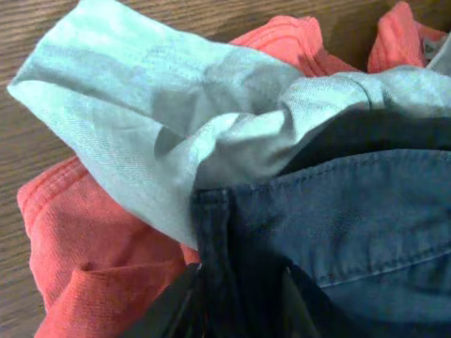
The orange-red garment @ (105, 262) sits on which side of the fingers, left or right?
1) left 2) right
1
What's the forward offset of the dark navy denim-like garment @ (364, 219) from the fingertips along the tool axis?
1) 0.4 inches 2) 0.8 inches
2
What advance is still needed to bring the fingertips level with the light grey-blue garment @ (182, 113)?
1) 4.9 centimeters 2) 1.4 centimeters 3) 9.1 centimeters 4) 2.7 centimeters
1
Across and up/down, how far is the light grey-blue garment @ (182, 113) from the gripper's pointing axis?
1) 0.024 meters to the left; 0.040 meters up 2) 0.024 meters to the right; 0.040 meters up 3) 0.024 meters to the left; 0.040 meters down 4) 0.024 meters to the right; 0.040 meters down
1
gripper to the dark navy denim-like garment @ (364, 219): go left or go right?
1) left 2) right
2
